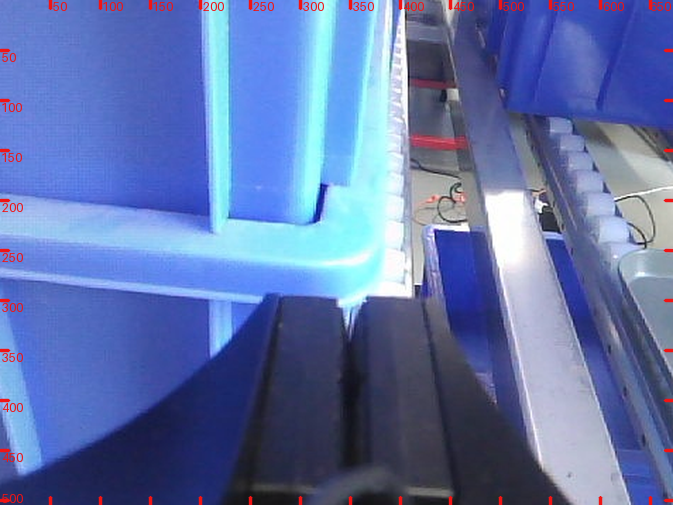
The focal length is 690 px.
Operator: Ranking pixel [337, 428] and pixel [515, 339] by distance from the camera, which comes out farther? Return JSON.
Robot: {"result": "pixel [515, 339]"}
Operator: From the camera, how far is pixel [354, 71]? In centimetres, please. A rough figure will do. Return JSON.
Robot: {"result_cm": 20}
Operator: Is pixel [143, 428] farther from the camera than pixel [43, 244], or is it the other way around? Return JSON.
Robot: {"result": "pixel [43, 244]"}
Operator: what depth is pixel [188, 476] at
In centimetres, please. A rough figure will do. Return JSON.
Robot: {"result_cm": 7}
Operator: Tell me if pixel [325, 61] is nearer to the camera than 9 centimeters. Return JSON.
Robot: {"result": false}
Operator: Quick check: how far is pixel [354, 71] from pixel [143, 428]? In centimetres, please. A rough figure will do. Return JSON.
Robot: {"result_cm": 14}
